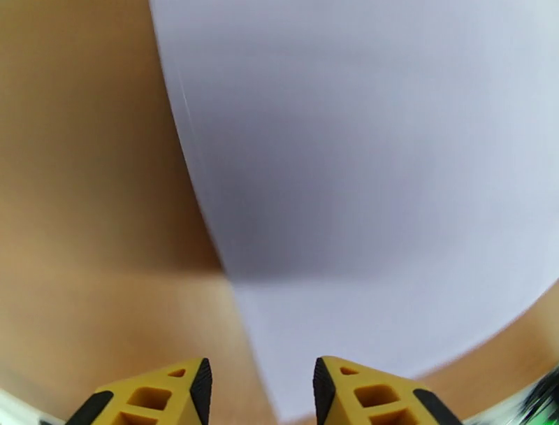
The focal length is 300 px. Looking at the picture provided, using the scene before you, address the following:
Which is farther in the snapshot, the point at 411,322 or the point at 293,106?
the point at 411,322

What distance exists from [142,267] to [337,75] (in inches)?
4.76

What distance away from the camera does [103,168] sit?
11.6cm

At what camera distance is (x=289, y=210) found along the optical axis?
4.79 inches

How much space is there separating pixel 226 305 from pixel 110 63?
126 millimetres

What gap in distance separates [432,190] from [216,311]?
11.7 centimetres

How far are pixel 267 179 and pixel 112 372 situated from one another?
0.497 feet

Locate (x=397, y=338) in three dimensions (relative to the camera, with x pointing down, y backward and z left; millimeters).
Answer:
(65, -141, -72)

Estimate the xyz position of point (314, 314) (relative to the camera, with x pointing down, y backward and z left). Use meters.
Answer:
(0.045, -0.136, -0.023)

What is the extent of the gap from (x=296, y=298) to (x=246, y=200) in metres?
0.051

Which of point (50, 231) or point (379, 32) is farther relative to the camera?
point (50, 231)

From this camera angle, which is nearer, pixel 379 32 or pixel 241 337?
pixel 379 32

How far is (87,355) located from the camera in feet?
0.474

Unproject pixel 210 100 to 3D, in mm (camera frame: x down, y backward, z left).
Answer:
(-48, -110, 23)

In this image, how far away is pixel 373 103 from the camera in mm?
111

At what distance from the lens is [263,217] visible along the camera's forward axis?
0.400 feet

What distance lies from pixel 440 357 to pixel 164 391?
0.168 m

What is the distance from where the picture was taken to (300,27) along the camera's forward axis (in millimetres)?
102

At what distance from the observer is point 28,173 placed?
0.115m

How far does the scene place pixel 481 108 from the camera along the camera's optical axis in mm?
109

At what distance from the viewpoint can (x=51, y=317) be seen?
137mm
